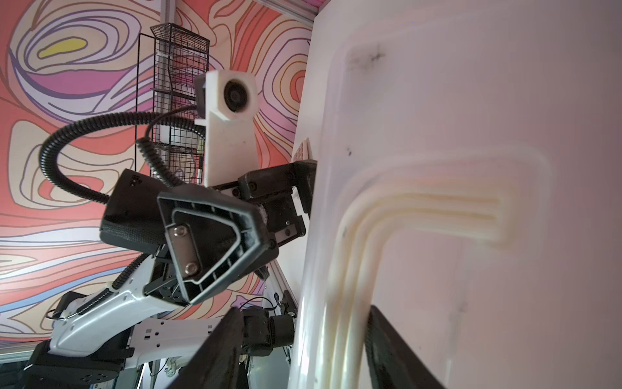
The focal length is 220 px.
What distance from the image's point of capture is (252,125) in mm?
188

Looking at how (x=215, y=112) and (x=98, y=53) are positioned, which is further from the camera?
(x=98, y=53)

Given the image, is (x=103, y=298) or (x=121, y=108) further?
(x=121, y=108)

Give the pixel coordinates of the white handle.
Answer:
(356,269)

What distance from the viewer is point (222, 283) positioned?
0.366 feet

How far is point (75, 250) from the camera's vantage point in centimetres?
60.2

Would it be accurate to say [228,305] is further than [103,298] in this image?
Yes

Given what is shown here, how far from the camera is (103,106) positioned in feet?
1.821

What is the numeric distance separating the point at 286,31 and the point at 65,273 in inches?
35.94

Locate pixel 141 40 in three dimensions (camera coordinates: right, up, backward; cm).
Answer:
(-39.7, 36.5, -54.9)

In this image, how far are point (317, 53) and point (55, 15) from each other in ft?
1.996

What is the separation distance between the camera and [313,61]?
61.4 centimetres

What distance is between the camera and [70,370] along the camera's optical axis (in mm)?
286

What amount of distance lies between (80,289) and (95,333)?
20.02 inches

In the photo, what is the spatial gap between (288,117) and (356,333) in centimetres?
70.6

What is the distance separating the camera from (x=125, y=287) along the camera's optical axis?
26.9 centimetres

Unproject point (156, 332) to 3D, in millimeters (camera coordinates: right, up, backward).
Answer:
(-253, -232, -389)

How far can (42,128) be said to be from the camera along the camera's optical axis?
20.68 inches
